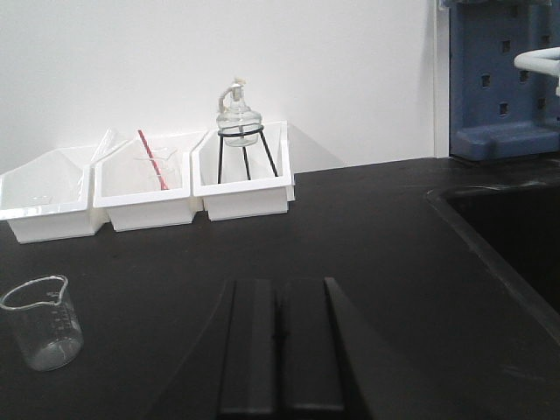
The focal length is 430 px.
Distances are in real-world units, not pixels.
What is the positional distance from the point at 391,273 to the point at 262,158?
0.412 m

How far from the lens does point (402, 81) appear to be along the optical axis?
0.826 metres

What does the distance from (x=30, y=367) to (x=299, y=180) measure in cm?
54.3

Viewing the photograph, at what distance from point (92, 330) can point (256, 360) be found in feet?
1.431

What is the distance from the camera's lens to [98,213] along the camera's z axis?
71.5cm

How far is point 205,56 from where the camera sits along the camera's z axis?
0.810 meters

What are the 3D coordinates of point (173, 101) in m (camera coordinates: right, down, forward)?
(-0.203, -0.184, 0.840)

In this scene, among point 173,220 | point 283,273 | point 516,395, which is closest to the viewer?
point 516,395

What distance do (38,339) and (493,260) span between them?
0.467m

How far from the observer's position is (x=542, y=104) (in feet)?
2.687

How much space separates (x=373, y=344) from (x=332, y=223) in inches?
21.67

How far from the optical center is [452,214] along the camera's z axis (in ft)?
1.992

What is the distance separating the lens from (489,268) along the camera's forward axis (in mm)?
475

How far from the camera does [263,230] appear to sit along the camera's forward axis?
2.091 feet

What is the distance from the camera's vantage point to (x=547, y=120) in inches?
32.17

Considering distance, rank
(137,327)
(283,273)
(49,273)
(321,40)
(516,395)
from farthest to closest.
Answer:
(321,40) → (49,273) → (283,273) → (137,327) → (516,395)

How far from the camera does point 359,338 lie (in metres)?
0.086

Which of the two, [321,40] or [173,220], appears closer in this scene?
[173,220]

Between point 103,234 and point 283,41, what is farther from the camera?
point 283,41

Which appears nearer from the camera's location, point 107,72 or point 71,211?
point 71,211

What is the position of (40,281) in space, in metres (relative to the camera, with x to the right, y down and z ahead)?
(-0.232, 0.084, 0.426)

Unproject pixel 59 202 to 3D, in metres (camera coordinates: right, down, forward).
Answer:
(-0.413, 0.013, 0.823)

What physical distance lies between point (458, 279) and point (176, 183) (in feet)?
1.770
